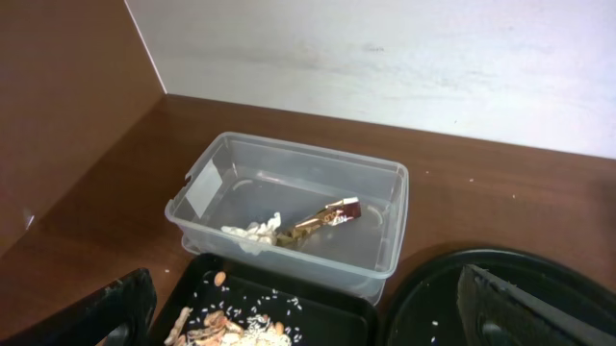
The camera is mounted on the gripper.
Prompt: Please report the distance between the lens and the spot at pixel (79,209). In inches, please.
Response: 22.5 in

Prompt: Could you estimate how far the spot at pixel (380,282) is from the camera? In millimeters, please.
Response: 373 mm

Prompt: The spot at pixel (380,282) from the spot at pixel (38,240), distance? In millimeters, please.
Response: 569 mm

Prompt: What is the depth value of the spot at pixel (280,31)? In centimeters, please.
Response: 60.1 cm

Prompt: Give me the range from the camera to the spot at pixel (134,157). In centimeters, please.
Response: 65.8 cm

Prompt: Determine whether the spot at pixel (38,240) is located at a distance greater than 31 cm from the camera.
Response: yes

